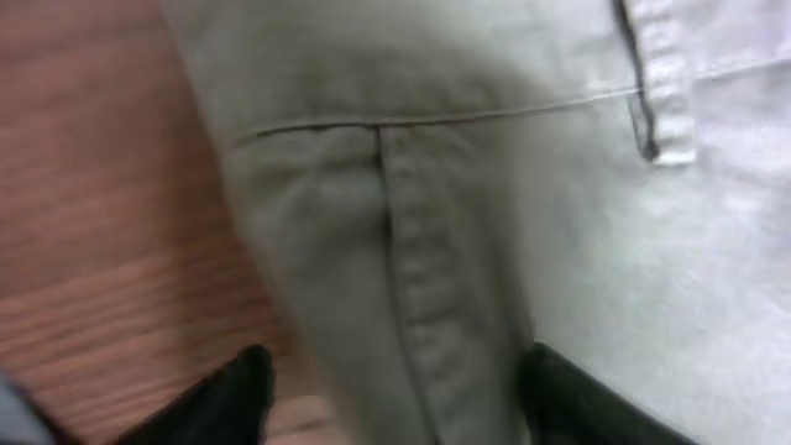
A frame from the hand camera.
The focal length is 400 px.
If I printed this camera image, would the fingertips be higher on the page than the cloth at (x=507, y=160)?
No.
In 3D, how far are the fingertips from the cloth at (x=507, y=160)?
My estimate: 0.057 metres.
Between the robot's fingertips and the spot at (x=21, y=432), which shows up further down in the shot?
The spot at (x=21, y=432) is further down in the shot.
